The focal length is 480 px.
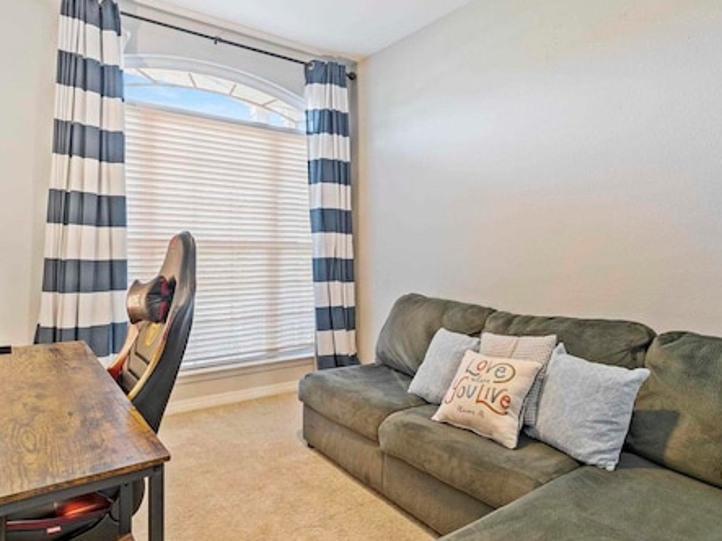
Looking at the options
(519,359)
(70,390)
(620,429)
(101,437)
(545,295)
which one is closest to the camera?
(101,437)

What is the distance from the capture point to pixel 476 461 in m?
1.82

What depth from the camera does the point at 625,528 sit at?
1340 millimetres

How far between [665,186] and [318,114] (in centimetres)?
247

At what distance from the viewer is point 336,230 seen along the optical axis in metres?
3.79

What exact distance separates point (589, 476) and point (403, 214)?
2.29 meters

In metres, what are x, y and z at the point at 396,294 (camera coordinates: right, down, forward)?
(0.28, 0.17, 3.67)

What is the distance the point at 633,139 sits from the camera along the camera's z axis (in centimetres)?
222

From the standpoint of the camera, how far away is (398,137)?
3.61m

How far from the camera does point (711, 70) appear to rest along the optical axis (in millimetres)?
1934

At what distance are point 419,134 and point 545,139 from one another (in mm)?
1050

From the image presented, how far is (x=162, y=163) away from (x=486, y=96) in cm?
218

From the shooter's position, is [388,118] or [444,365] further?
[388,118]

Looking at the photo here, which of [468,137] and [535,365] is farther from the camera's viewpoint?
[468,137]

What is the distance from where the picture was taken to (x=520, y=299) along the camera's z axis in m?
2.77

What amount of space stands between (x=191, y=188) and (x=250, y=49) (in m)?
1.12

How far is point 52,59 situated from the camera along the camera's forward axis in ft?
9.22

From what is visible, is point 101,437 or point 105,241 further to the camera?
point 105,241

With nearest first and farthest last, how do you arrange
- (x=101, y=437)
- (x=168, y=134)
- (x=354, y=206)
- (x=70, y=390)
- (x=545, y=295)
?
(x=101, y=437), (x=70, y=390), (x=545, y=295), (x=168, y=134), (x=354, y=206)

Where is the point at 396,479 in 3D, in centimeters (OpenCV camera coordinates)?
(16, 92, 218)

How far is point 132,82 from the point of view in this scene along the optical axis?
3131 mm

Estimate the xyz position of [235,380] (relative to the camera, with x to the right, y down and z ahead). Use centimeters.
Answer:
(-93, 81, 367)

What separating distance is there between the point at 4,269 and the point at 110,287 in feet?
1.80
